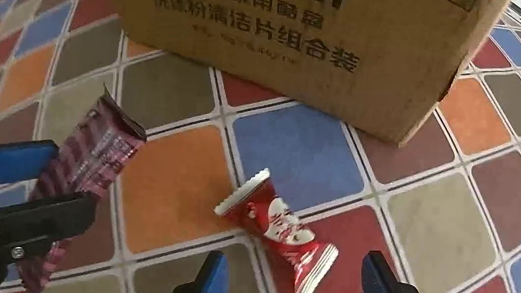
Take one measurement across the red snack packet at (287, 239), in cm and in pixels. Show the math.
True size: about 6.2 cm
Edges: (238, 188), (323, 277)
Size in pixels = sqrt((323 - 238)^2 + (277 - 188)^2) = 123 px
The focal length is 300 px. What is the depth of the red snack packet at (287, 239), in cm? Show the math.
Distance from the camera = focal length * true size / size in pixels = 300 * 6.2 / 123 = 15.1 cm
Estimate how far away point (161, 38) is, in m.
0.187
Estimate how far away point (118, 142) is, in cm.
10.3
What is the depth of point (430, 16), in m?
0.098
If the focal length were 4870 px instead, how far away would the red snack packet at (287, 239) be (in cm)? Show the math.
Distance from the camera = focal length * true size / size in pixels = 4870 * 6.2 / 123 = 245.5 cm
